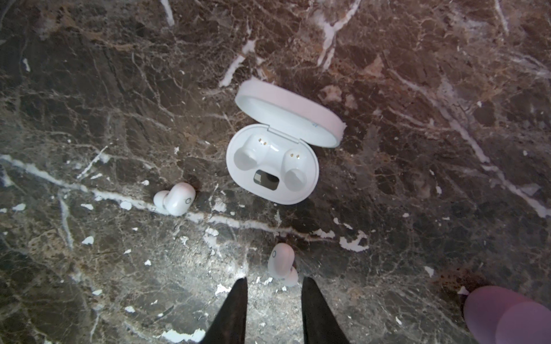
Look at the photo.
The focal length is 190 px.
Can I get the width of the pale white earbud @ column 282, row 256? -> Something like 1.6 cm.
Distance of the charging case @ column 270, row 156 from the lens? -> Roughly 12.0 cm from the viewpoint.
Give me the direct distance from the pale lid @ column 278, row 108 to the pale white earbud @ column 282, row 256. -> About 9.0 cm.
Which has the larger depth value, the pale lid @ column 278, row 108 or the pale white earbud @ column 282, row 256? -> The pale white earbud, it's more distant.
